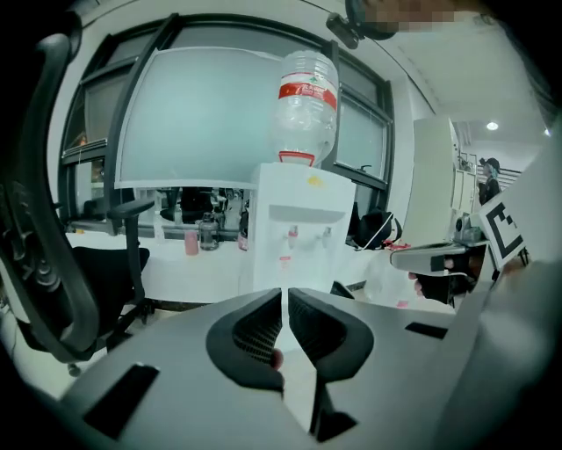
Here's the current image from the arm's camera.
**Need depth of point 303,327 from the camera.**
8.0 centimetres

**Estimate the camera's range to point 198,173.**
79.7 centimetres

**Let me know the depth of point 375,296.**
80.2 centimetres

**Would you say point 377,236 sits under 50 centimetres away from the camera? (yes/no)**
No

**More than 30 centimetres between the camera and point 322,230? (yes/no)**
Yes

